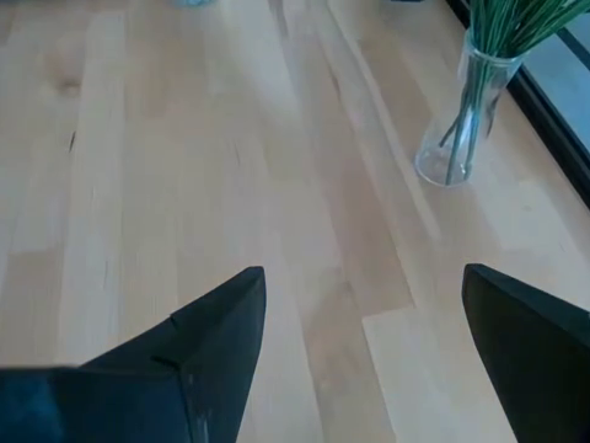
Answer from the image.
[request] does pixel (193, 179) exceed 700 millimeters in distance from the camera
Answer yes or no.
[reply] no
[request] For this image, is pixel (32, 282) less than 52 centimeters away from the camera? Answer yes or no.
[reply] yes
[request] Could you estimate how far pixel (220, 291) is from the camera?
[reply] 8.8 centimeters
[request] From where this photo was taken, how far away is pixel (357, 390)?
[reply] 28.9 centimeters
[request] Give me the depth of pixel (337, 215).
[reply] 36.5 centimeters
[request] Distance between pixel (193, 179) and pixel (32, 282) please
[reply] 16.0 centimeters
